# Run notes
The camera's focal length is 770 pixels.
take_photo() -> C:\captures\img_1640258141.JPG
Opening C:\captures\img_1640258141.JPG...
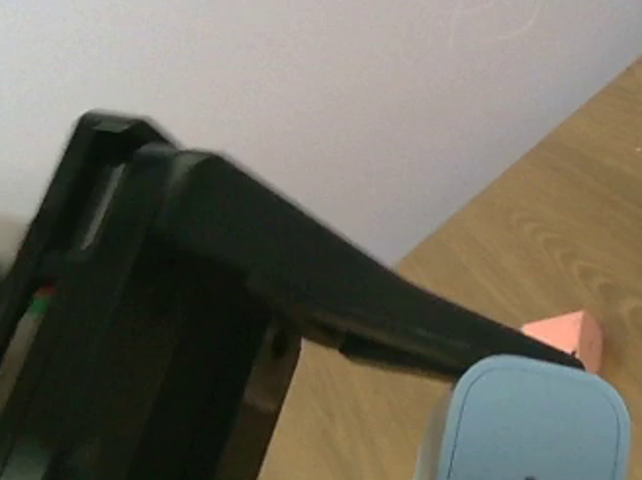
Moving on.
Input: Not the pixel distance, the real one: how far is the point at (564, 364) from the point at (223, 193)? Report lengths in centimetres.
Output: around 6.4 cm
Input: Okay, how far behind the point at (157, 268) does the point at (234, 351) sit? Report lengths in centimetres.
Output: around 2.5 cm
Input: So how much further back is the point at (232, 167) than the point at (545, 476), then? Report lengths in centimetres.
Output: around 3.5 cm
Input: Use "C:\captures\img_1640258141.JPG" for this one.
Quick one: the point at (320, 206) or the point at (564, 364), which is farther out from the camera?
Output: the point at (320, 206)
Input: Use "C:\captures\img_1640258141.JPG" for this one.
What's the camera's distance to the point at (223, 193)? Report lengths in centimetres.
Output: around 13.6 cm
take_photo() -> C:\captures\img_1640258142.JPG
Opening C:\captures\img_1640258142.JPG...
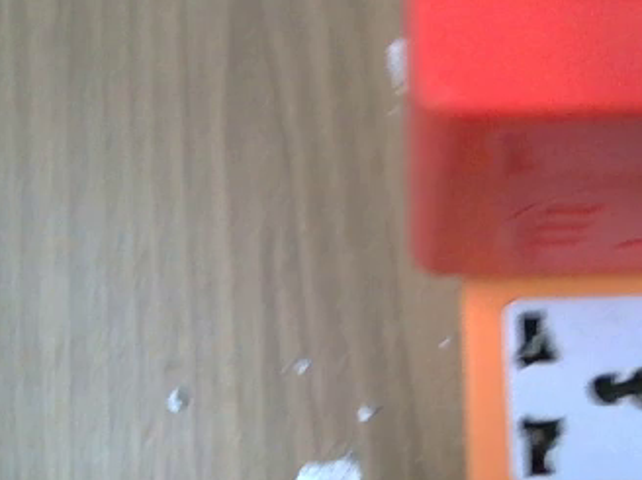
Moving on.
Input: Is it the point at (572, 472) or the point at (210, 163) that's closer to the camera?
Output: the point at (572, 472)
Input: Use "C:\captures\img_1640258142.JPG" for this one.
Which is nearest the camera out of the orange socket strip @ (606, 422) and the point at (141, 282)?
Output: the orange socket strip @ (606, 422)
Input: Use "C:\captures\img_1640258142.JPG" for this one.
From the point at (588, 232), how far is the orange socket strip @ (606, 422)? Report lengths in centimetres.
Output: around 3.7 cm
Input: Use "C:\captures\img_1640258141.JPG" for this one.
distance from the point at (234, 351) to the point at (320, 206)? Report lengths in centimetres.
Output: around 52.3 cm
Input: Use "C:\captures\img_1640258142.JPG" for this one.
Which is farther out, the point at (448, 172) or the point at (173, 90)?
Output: the point at (173, 90)
